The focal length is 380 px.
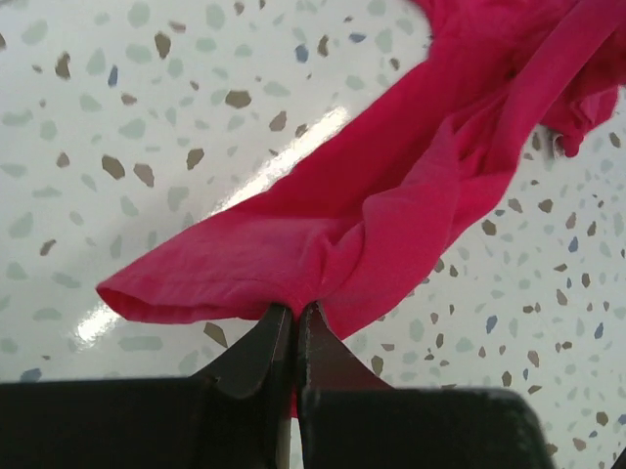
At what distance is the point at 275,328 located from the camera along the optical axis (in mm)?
103

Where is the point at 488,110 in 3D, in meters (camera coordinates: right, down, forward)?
(0.144, -0.108, 0.321)

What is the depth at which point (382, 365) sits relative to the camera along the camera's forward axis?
0.349 m

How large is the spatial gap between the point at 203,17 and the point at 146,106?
89 mm

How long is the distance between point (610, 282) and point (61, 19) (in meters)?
0.584

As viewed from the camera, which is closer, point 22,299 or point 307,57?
point 22,299

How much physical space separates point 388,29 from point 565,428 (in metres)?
0.452

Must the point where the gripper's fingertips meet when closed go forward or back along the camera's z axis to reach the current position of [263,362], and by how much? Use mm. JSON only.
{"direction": "back", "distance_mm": 67}

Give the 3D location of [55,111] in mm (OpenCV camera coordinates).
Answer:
(-196, -93, 279)

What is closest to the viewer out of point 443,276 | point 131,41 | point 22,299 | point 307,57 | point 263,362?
point 263,362

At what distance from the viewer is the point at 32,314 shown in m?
0.273

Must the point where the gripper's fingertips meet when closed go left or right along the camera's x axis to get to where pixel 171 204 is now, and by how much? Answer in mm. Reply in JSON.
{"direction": "left", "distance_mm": 109}

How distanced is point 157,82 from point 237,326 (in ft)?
0.675

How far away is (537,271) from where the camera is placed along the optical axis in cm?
40.0

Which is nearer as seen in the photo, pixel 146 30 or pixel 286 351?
pixel 286 351

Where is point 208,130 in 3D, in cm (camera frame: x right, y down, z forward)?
(-9.0, -8.7, 30.9)

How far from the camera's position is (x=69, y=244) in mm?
281

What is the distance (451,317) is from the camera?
37.0cm

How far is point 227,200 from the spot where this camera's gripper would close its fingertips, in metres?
0.186

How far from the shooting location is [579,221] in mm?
417

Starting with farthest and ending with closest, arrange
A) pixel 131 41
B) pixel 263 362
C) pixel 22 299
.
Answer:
pixel 131 41
pixel 22 299
pixel 263 362

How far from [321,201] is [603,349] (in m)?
0.367

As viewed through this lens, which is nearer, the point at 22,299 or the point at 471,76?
the point at 22,299

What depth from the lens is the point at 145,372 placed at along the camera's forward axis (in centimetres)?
29.4

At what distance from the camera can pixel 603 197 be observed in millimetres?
427

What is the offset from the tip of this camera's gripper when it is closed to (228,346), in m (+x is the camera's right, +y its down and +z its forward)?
(-0.066, 0.065, 0.163)

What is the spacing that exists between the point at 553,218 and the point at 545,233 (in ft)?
0.063
